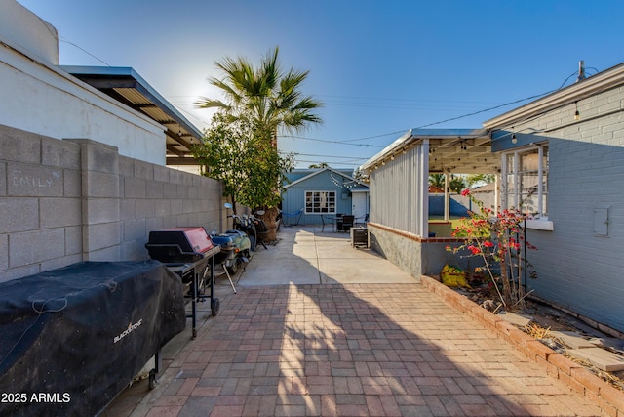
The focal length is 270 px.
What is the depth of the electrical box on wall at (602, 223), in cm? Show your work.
Opposite edges: (601, 207), (601, 236)
Real size ≈ 37.5 cm
Size in pixels = 236 - 207 = 29 px
Depth = focal length × real size / size in pixels = 270 × 37.5 / 29 = 349.1 cm
